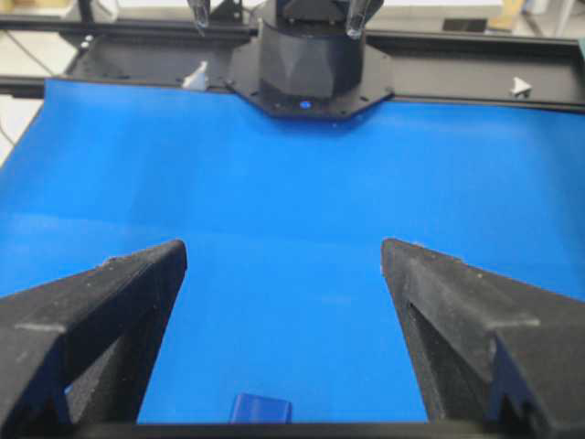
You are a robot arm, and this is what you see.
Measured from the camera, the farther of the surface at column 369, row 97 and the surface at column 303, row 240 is the surface at column 369, row 97.
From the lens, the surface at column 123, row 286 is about 11 cm away.
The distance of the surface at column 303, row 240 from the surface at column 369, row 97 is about 23 cm.
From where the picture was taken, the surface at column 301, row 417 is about 42 cm away.
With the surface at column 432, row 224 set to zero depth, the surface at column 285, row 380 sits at -13 cm.
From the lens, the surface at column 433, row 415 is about 12 cm away.
